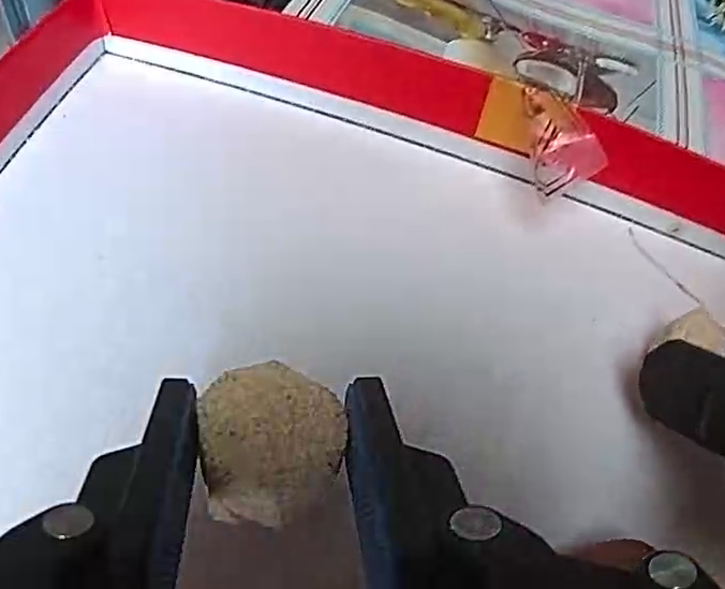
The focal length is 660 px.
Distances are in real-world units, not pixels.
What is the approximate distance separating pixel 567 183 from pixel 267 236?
8.3cm

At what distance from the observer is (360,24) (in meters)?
0.218

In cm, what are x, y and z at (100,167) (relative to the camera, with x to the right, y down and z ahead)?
(-7.1, -3.4, 16.7)

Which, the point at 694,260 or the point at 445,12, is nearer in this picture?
the point at 694,260

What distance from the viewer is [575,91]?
223mm

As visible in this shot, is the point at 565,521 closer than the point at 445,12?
Yes

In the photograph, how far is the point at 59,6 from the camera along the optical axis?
6.45 inches

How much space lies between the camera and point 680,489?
13.9 cm

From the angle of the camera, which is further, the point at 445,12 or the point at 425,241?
the point at 445,12

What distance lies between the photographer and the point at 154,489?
3.40 inches

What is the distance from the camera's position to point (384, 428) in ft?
0.344

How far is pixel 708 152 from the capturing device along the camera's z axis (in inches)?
8.32

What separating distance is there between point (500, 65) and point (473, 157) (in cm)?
6.2

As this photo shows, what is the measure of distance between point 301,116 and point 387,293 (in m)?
0.062

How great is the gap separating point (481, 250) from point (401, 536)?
100 millimetres

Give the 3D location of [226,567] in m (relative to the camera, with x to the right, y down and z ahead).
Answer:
(-0.025, 0.054, 0.120)

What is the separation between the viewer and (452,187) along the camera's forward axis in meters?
0.179

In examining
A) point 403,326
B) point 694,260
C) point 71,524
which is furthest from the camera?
point 694,260

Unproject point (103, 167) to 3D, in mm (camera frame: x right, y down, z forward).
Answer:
(-70, -34, 168)

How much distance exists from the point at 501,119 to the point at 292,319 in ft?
0.255

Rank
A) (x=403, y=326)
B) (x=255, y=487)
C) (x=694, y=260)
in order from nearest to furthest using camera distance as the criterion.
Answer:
(x=255, y=487), (x=403, y=326), (x=694, y=260)

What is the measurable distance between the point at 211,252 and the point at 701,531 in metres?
0.137

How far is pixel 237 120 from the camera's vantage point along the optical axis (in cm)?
18.2
